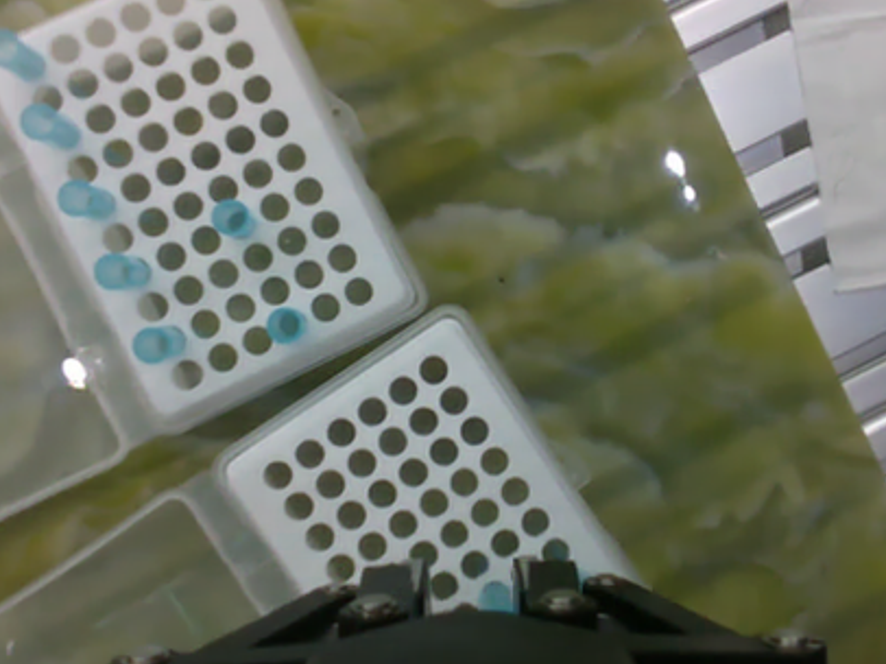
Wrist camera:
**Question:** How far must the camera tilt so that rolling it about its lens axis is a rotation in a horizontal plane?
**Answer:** roughly 3°

